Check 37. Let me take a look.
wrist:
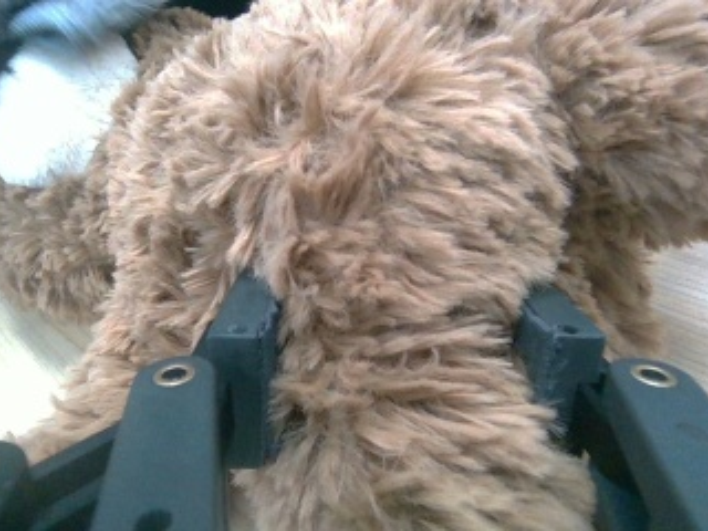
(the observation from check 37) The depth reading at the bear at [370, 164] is 84 mm.
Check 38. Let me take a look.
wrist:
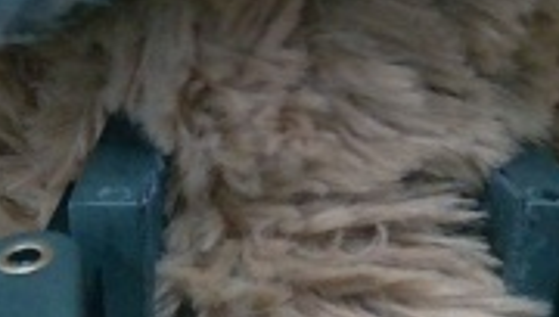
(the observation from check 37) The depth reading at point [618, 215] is 98 mm.
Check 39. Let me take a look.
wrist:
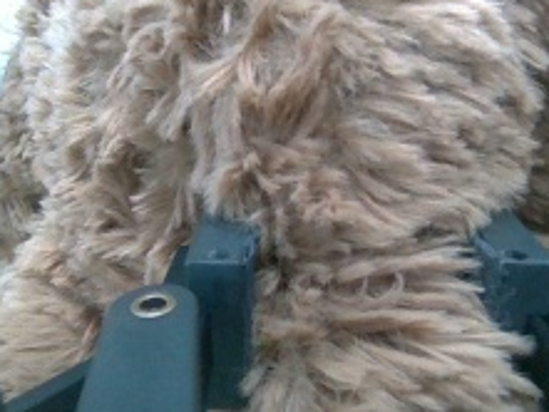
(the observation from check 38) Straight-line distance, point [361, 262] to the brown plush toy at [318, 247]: 5 mm.
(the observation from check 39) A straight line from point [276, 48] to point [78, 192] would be 43 mm long.
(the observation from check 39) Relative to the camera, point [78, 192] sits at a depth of 95 mm.
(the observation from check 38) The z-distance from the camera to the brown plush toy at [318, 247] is 80 mm.
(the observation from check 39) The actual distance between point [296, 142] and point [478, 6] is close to 35 mm.
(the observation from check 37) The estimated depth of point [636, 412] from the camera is 62 mm.
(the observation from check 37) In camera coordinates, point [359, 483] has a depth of 73 mm.
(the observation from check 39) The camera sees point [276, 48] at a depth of 80 mm.
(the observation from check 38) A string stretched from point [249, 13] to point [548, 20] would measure 38 mm.
